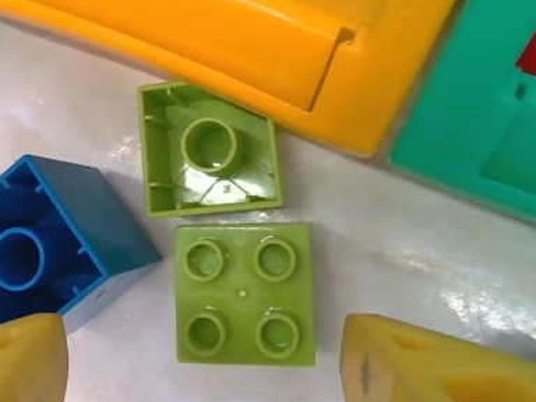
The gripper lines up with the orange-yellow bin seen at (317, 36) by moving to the right.
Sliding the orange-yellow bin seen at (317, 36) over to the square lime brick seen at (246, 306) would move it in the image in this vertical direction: down.
